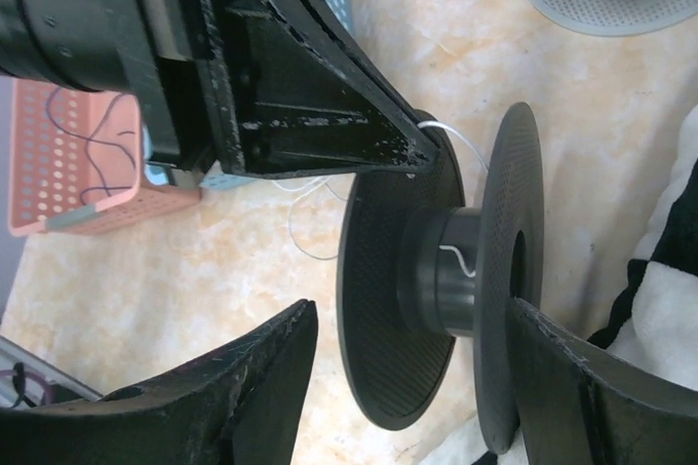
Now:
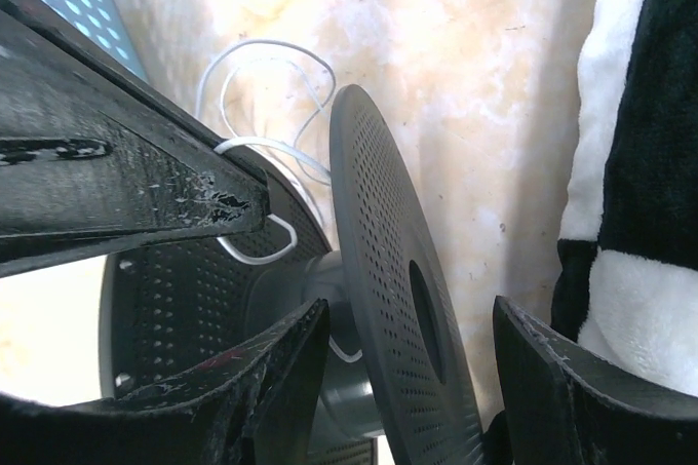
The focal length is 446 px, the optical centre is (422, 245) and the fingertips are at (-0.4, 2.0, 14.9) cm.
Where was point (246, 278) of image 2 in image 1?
[414, 203]
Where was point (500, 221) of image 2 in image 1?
[591, 241]
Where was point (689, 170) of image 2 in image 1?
out of view
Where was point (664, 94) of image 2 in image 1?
out of view
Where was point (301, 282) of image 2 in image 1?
[445, 218]
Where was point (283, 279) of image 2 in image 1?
[435, 212]
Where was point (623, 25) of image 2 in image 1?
out of view
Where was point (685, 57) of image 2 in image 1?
out of view
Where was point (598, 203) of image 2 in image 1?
[661, 233]
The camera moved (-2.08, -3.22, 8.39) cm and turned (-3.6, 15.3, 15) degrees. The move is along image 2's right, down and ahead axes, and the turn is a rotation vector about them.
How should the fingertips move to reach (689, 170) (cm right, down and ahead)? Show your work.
Same point in image 1: out of view, so can't triangulate
Depth by eye ≈ 14.4 cm
Right of the camera = (x − centre x) × depth / focal length = (689 − 422) × 14.4 / 446 = 8.6 cm
Down from the camera = (y − centre y) × depth / focal length = (170 − 245) × 14.4 / 446 = -2.4 cm
Offset = (right, down, depth) − fingertips = (8.6, -2.4, 14.4) − (-0.4, 2.0, 14.9) = (9.0, -4.4, -0.5) cm
Would the fingertips close on that exact spot? no
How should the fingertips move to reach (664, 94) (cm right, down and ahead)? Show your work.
Same point in image 1: out of view, so can't triangulate
Depth by eye ≈ 16.0 cm
Right of the camera = (x − centre x) × depth / focal length = (664 − 422) × 16.0 / 446 = 8.7 cm
Down from the camera = (y − centre y) × depth / focal length = (94 − 245) × 16.0 / 446 = -5.4 cm
Offset = (right, down, depth) − fingertips = (8.7, -5.4, 16.0) − (-0.4, 2.0, 14.9) = (9.1, -7.4, 1.1) cm
Would the fingertips close on that exact spot? no
